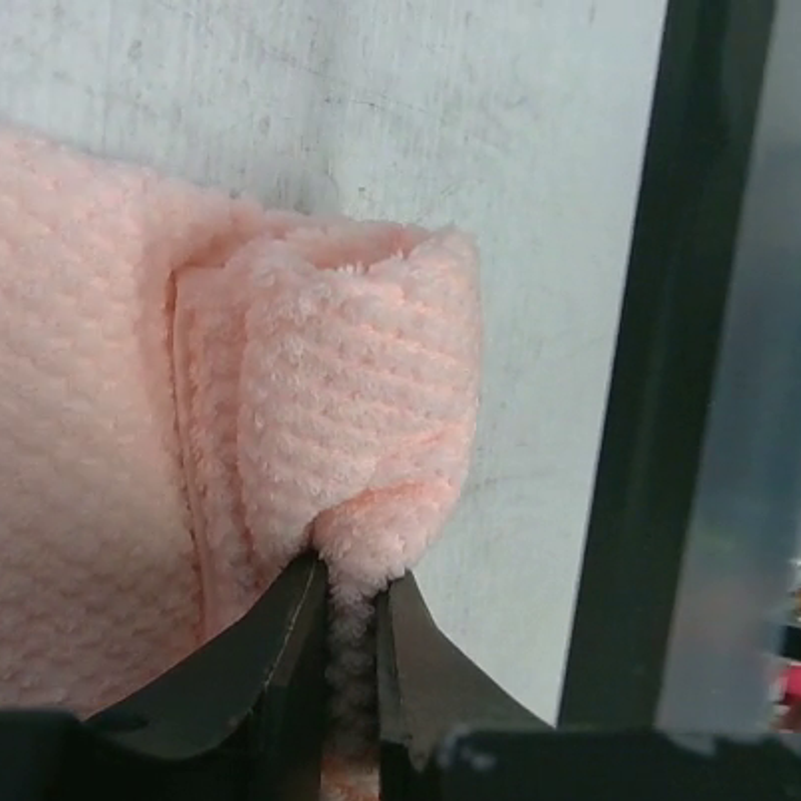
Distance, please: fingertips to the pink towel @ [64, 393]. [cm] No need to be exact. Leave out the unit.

6

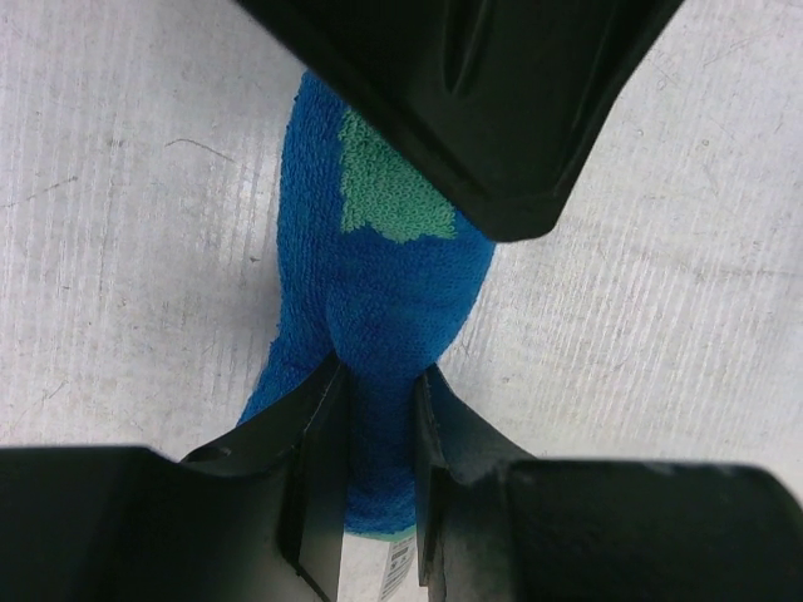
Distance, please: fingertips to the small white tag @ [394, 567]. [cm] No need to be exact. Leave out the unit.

10

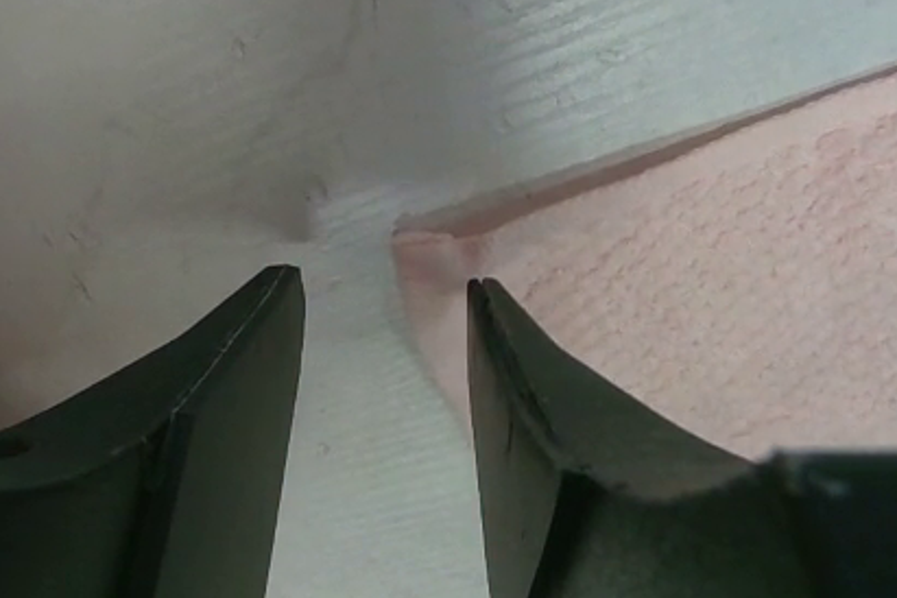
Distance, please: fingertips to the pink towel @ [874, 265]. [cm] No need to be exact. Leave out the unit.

10

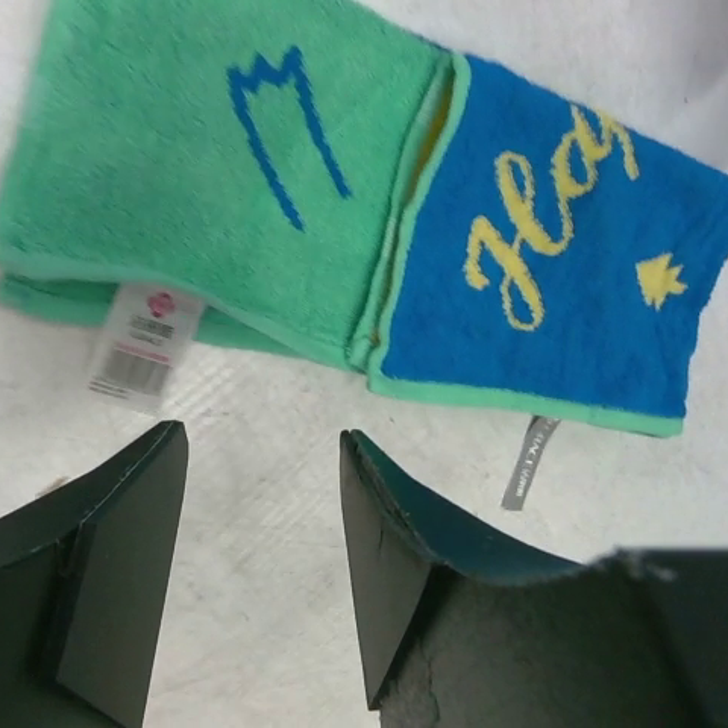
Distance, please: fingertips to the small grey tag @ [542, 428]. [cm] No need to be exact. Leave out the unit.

20

